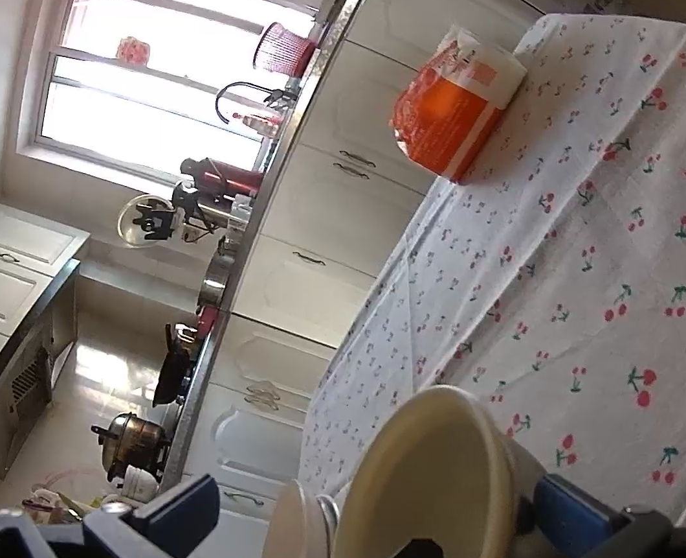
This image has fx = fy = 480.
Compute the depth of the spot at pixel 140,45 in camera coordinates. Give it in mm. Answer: Roughly 1858mm.
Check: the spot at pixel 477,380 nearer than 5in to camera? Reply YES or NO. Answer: NO
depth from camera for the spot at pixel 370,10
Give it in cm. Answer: I'd estimate 128.6cm.
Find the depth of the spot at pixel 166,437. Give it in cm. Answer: It's roughly 154.4cm from the lens.
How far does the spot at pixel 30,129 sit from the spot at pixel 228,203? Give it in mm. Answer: ~1214mm
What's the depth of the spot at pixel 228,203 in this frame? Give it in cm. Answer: I'd say 197.4cm.
